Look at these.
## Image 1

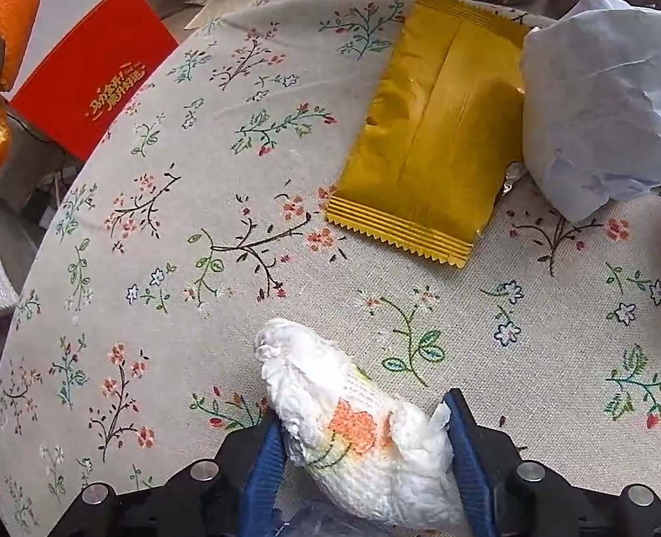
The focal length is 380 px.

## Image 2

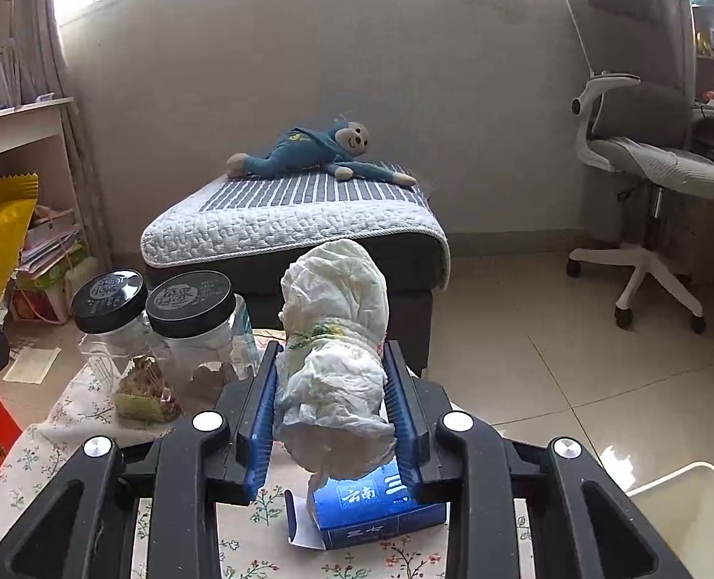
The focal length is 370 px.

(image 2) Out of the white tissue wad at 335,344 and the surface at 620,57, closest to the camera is the white tissue wad at 335,344.
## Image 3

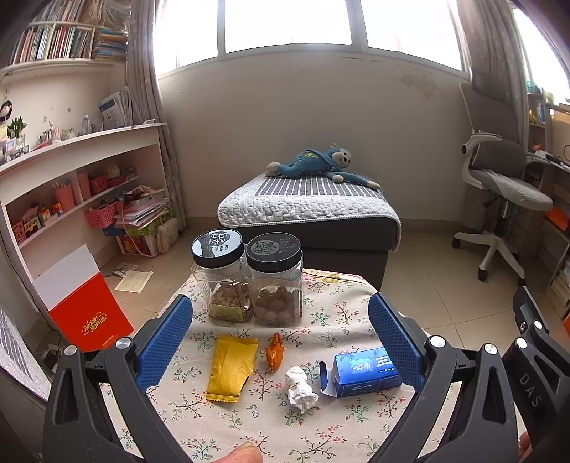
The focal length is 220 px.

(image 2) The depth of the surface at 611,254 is 104.9cm.
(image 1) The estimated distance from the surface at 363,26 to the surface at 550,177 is 14.1cm.
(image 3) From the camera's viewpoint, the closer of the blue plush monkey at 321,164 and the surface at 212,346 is the surface at 212,346.
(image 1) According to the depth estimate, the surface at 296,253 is 15.0cm from the camera.
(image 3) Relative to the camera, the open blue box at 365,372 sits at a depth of 25.2cm.
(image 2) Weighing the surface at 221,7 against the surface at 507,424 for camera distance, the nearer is the surface at 507,424.
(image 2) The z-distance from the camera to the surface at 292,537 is 24.5cm.
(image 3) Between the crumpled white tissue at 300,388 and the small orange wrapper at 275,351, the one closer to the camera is the crumpled white tissue.
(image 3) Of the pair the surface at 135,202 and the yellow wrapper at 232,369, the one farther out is the surface at 135,202.
